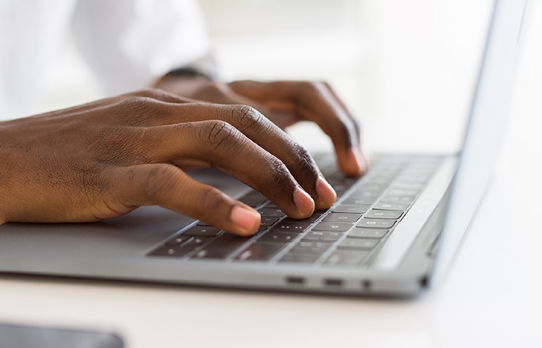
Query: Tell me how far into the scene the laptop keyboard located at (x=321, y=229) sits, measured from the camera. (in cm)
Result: 51.8 cm
